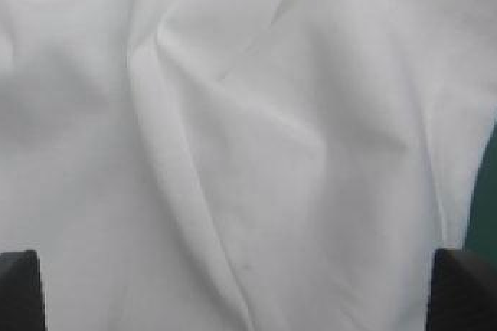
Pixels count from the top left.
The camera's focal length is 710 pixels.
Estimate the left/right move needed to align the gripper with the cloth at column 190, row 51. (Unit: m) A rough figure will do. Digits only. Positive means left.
0.01
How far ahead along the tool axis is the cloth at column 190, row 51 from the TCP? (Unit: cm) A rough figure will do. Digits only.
10
